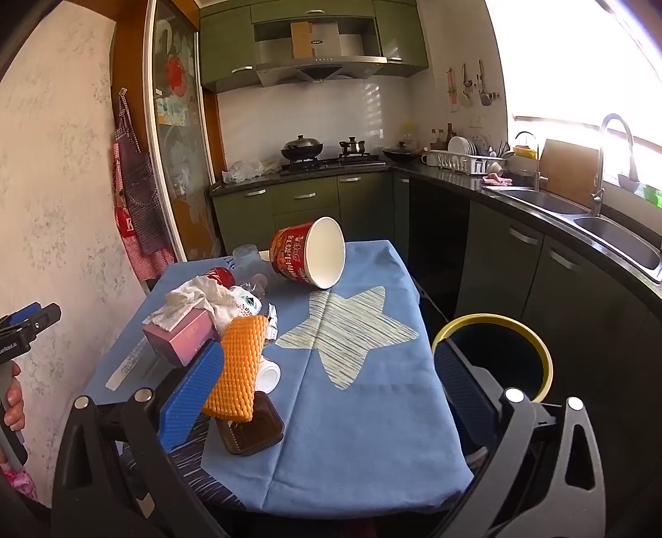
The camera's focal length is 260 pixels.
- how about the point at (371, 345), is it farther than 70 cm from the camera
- no
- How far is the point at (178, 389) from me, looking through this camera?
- 6.9 cm
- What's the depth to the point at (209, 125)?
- 153.2 cm
